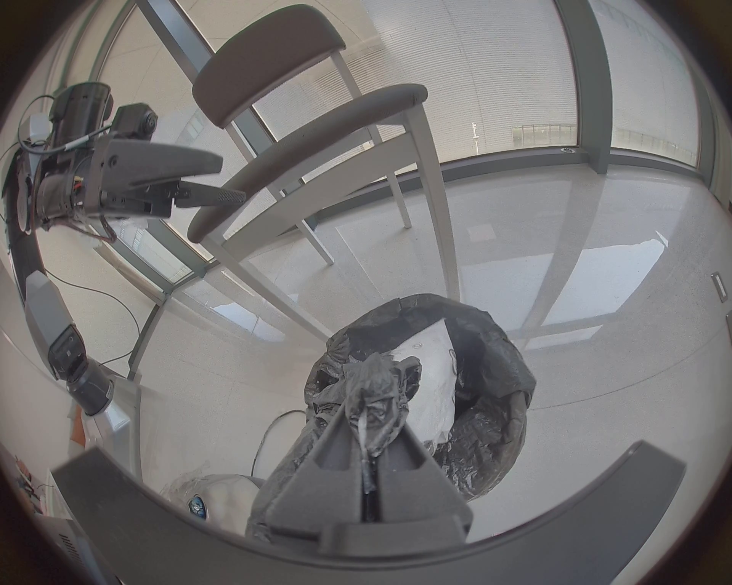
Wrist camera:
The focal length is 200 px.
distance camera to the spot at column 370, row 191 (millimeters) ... 886
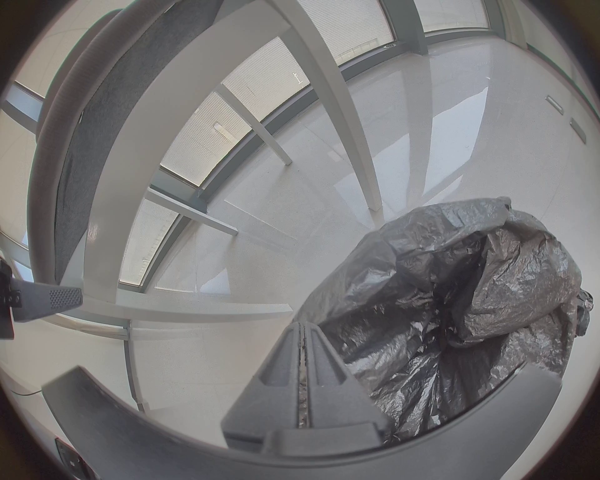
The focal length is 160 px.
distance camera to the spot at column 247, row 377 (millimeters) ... 384
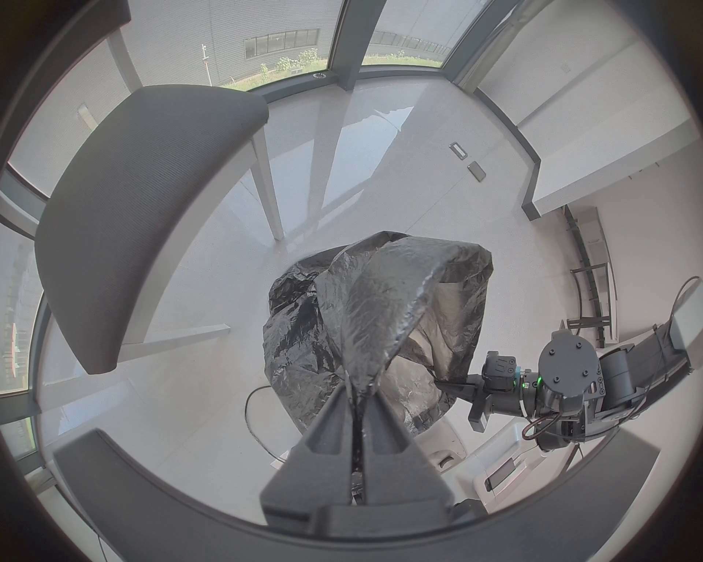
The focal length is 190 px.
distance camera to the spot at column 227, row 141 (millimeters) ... 148
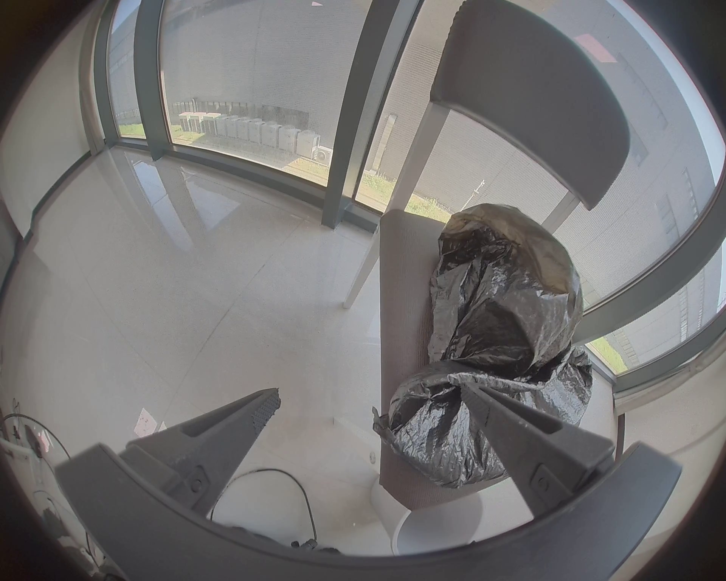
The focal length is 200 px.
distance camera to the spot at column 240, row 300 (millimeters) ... 575
